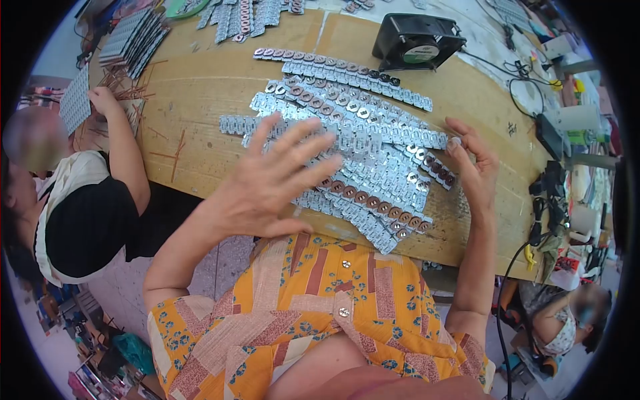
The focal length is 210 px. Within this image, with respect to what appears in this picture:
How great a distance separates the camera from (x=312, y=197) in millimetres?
314

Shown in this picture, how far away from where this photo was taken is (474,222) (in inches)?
9.73

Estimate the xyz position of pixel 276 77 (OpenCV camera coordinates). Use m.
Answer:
(-0.067, -0.215, 0.280)

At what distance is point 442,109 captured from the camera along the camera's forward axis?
0.271 meters

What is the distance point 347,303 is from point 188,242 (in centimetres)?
22.5

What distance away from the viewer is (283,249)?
29.8 cm

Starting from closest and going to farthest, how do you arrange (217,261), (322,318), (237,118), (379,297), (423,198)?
(322,318) → (379,297) → (237,118) → (423,198) → (217,261)

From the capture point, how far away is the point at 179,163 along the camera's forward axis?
0.321 metres

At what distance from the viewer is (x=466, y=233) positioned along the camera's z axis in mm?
313

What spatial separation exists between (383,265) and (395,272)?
22 millimetres

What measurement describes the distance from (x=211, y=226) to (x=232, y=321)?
0.393 ft

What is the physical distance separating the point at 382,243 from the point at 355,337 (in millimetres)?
170

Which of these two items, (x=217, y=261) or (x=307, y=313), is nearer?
(x=307, y=313)

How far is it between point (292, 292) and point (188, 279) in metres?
0.198

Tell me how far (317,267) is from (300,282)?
0.038m

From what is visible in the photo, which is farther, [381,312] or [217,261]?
[217,261]

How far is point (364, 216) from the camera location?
0.301 metres

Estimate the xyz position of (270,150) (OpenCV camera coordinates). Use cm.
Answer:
(-5.1, -6.3, 21.3)

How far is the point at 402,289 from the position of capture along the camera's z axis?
25.0cm

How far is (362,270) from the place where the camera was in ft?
0.945

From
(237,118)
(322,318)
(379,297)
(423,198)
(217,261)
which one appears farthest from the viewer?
(217,261)

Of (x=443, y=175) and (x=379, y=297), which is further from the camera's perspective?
(x=443, y=175)

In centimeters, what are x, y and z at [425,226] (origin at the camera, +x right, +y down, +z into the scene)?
(16.3, 2.7, 27.7)
